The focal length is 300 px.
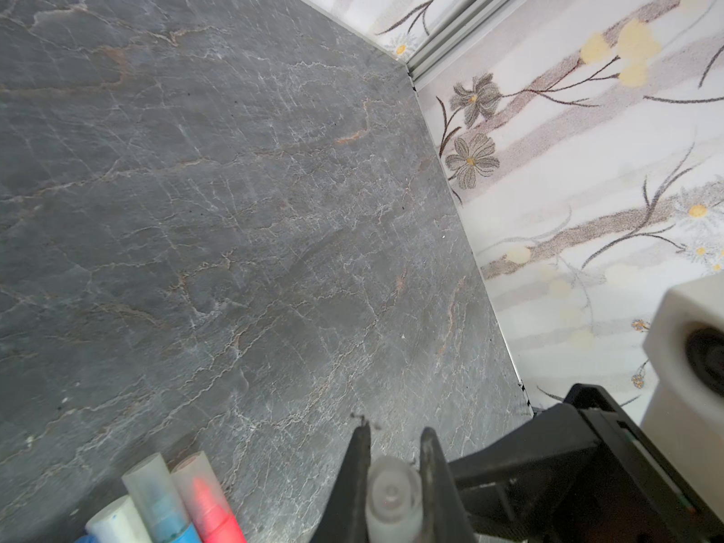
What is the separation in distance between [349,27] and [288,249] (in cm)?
36.7

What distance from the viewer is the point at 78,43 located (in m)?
0.193

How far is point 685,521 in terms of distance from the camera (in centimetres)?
8.3

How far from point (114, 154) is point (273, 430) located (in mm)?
181

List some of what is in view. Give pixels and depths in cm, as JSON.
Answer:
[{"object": "frosted pen cap", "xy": [392, 500], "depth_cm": 6.5}]

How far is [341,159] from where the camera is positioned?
33.8cm

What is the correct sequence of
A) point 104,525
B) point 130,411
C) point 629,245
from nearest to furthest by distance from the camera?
point 104,525 → point 130,411 → point 629,245

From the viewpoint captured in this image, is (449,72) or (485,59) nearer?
(485,59)

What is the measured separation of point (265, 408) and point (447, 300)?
0.288 m

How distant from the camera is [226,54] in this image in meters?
0.266

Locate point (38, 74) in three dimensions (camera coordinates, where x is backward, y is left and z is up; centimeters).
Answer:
(-17.6, 16.7, 9.6)

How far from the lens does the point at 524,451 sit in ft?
0.349

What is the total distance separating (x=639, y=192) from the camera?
1.442 ft

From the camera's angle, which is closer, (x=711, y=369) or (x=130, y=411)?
(x=711, y=369)

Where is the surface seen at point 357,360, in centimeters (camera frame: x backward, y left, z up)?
(-27.1, 0.2, -7.4)

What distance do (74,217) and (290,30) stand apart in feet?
0.936

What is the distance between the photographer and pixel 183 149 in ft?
0.715

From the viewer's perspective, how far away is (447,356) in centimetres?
38.1
